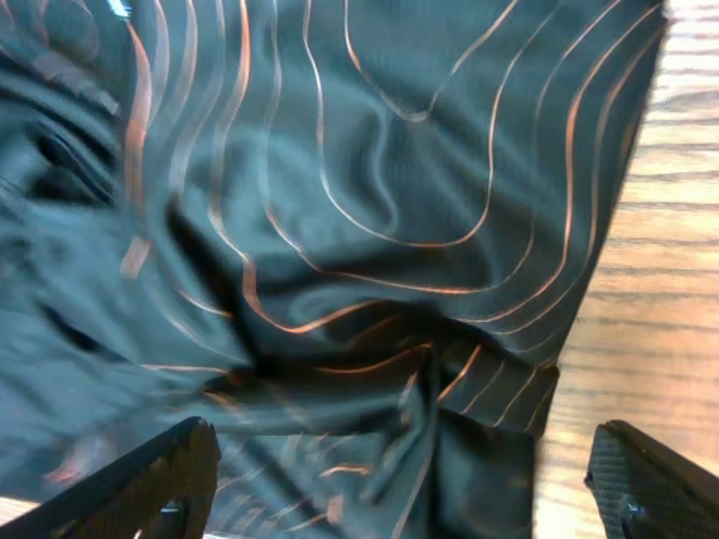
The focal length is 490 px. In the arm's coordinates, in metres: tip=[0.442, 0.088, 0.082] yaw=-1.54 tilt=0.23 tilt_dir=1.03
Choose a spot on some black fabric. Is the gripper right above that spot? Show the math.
Black fabric: pixel (276, 193)
Where the gripper would land: (446, 307)
Error right in the image ≈ -0.056 m
Error up in the image ≈ 0.038 m
Image right, in the arm's axes = (cos(yaw), sin(yaw)) = (cos(-1.54), sin(-1.54)) = (0.031, -1.000)
Image up, in the arm's axes = (-sin(yaw), cos(yaw)) = (1.000, 0.031)
Move = error right · image right + error up · image up = -0.056 · (0.031, -1.000) + 0.038 · (1.000, 0.031) = (0.036, 0.057) m
Goal = tip + move = (0.442, 0.088) + (0.036, 0.057) = (0.478, 0.145) m
Distance to move = √(0.036² + 0.057²) = 0.067 m
Lined up (within 0.02 m)? 0.067 ≥ 0.02, so no
